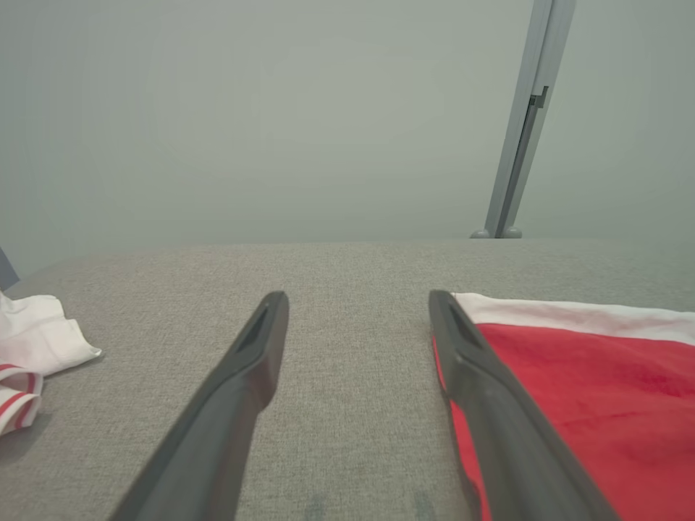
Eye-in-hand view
What's the depth of the surface at [674, 343] in this frame? Roughly is fine.
21 cm.
Estimate the camera's range to the surface at [88, 236]. Roughly is fine.
70 cm.
How much greater is the camera distance to the surface at [95, 142] than to the surface at [67, 419]? Roughly is fine.
41 cm.
Quick one: depth of the surface at [339, 469]? Roughly is fine.
17 cm.
The surface at [457, 48] is it farther from camera than the surface at [607, 174]?
No.
Determine the distance from the surface at [457, 48] to the surface at [607, 174]. Roughly is fine.
39 cm.
Not the pixel distance, the real one: how far is the surface at [95, 142] from the surface at [67, 419]? Roughly is fine.
56 cm.
